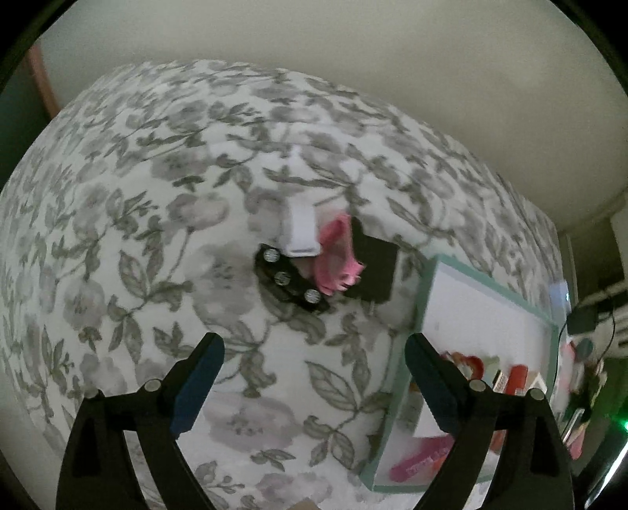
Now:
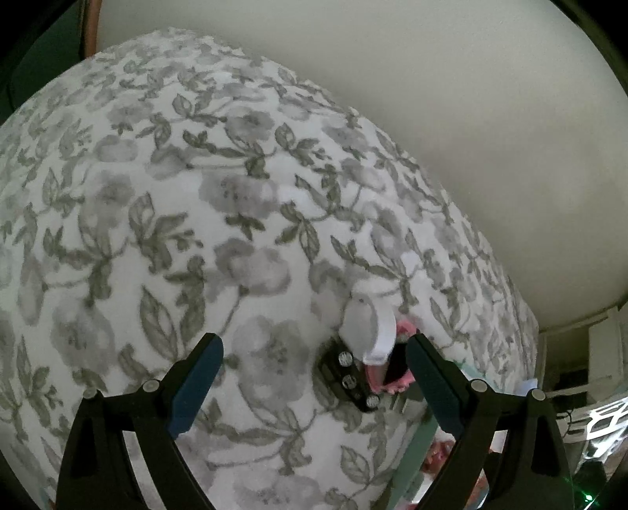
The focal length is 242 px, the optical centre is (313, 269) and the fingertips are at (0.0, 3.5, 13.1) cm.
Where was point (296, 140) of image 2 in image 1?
[227, 110]
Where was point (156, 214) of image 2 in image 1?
[124, 198]
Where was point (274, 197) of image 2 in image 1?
[208, 155]
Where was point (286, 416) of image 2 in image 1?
[240, 330]
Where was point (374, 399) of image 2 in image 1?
[315, 294]
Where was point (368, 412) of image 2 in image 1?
[318, 312]
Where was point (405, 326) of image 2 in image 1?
[340, 218]
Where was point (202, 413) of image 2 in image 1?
[166, 336]
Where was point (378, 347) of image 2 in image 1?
[298, 236]
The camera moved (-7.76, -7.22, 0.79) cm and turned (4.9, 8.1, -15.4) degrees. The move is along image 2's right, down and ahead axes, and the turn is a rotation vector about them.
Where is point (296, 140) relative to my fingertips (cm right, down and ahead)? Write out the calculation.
In image 1: (227, 110)
Lens distortion: too large to triangulate
Estimated depth ≈ 26.4 cm
Right of the camera ≈ -2.0 cm
Down from the camera ≈ -15.7 cm
Offset = (right, down, depth) - fingertips = (-2.0, -15.7, 26.4) - (0.0, 3.5, 13.1) = (-2.0, -19.2, 13.3) cm
Would closing now pinch that exact spot? no
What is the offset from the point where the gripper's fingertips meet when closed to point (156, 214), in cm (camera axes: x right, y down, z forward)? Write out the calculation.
In image 1: (124, 198)
Lens distortion: too large to triangulate
Estimated depth ≈ 17.2 cm
Right of the camera ≈ -13.5 cm
Down from the camera ≈ -4.8 cm
Offset = (right, down, depth) - fingertips = (-13.5, -4.8, 17.2) - (0.0, 3.5, 13.1) = (-13.5, -8.3, 4.1) cm
Would closing now pinch that exact spot? no
